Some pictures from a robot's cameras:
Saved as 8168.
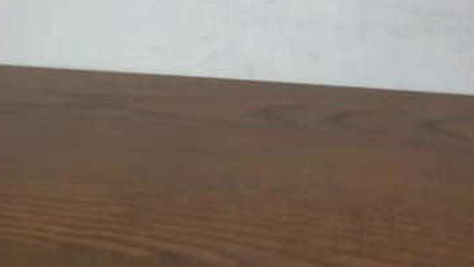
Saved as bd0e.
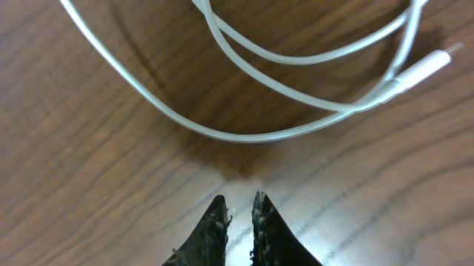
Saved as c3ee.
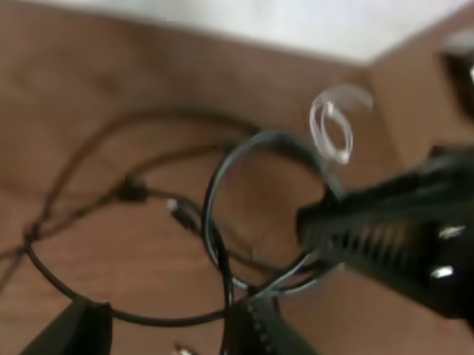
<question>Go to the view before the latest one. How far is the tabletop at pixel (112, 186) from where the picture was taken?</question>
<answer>around 12.1 cm</answer>
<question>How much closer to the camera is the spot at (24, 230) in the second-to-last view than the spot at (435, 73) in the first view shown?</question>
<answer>45.7 cm</answer>
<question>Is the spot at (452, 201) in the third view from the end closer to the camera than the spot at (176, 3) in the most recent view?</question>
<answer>yes</answer>
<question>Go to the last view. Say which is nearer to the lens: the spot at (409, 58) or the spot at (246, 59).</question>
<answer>the spot at (246, 59)</answer>
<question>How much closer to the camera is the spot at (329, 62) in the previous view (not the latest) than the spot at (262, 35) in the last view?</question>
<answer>63.7 cm</answer>
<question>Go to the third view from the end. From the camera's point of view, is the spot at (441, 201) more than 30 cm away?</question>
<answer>yes</answer>
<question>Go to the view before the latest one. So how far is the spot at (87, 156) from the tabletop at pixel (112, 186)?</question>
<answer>around 1.9 cm</answer>
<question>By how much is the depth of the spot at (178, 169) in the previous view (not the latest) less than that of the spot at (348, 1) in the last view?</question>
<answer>60.0 cm</answer>
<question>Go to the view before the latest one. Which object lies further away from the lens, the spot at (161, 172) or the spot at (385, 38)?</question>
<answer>the spot at (161, 172)</answer>
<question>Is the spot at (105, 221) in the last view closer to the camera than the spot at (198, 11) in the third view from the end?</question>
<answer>yes</answer>
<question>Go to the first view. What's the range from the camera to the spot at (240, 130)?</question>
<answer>around 49.8 cm</answer>
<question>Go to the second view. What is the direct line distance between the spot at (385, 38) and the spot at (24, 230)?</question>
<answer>around 20.2 cm</answer>
